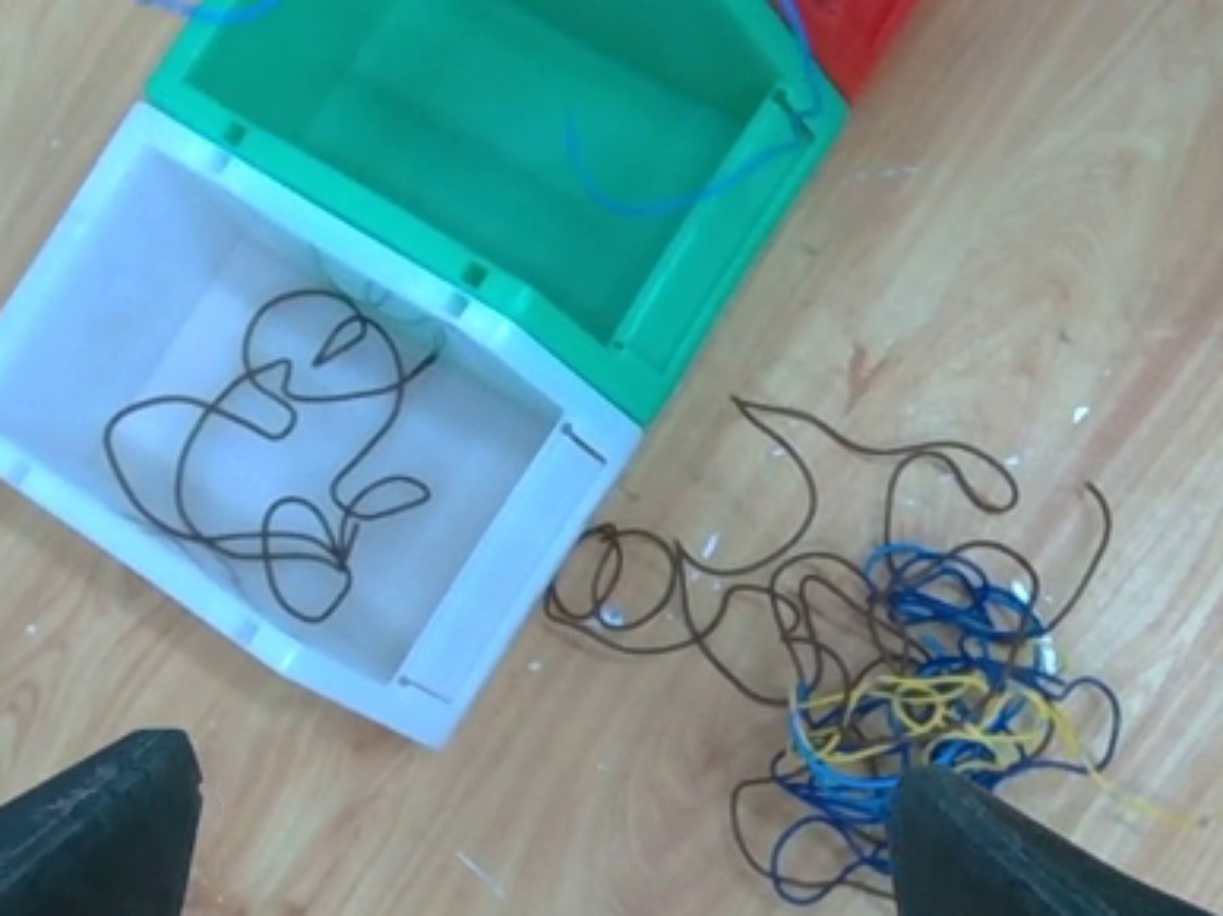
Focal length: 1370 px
distance from camera to the white plastic bin at column 181, row 241 in inches?
around 18.0 in
Let's figure out how wide the white plastic bin at column 181, row 241 is. (in inches)
around 4.7 in
Estimate the actual length of the white plastic bin at column 181, row 241. (in inches)
around 7.2 in
